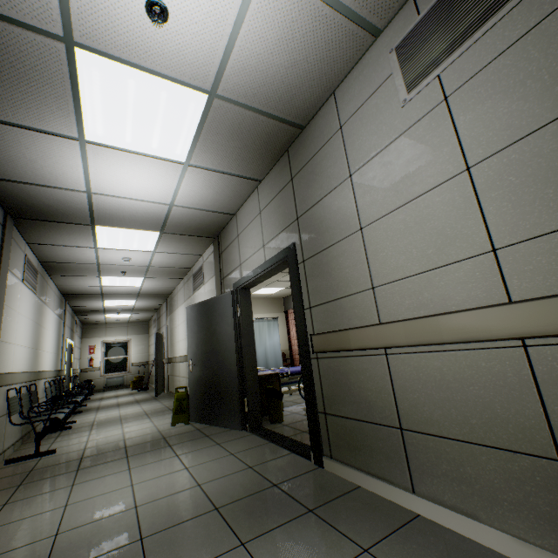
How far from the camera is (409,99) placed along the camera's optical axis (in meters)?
1.89

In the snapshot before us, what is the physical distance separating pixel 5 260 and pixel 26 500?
2925mm

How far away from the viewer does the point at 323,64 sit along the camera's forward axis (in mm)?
2283

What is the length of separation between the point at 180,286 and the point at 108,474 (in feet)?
18.7

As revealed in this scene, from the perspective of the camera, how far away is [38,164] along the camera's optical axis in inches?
118

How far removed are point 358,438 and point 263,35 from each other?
10.2 ft

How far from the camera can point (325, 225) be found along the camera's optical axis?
2.62 metres

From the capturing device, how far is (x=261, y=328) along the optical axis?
7223 mm

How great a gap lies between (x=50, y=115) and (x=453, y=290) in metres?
3.48

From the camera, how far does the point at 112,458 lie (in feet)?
11.4

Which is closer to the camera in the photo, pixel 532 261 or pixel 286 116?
pixel 532 261

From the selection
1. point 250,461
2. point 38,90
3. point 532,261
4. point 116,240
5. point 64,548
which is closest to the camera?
point 532,261

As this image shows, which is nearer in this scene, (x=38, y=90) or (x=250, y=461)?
(x=38, y=90)

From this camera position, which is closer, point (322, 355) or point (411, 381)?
point (411, 381)

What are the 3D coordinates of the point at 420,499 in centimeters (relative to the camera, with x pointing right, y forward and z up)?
(88, 174, -137)

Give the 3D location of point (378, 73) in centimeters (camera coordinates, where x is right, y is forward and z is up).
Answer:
(76, 212, 156)

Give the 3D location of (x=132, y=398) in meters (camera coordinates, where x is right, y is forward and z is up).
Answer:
(-5.04, 9.56, -4.08)

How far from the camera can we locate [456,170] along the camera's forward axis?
162 cm

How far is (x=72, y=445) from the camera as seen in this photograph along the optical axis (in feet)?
14.2

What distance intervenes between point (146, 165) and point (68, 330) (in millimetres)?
9002

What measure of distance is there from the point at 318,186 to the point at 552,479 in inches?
97.5

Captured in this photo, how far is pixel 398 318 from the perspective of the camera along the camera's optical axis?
1924 mm

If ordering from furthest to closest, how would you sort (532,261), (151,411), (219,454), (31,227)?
(151,411), (31,227), (219,454), (532,261)
